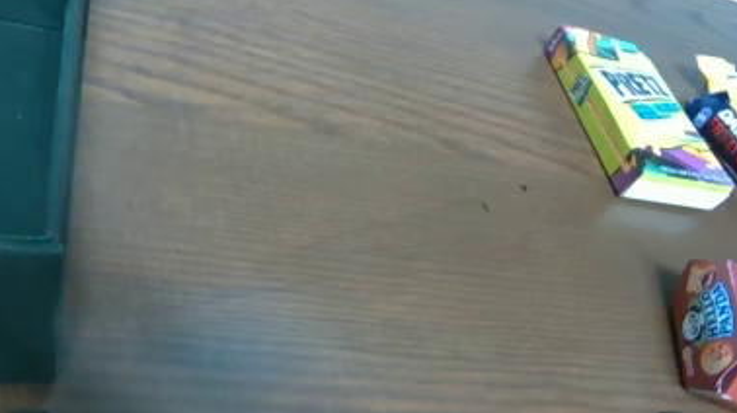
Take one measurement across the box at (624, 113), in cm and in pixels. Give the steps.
True size ≈ 15.6 cm
Edge pixels: (565, 26), (686, 205)
Apparent size = √((686 - 565)² + (205 - 26)²) = 216 px
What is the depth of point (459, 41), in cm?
44.2
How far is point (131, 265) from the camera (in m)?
0.244
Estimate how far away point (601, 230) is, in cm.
36.9
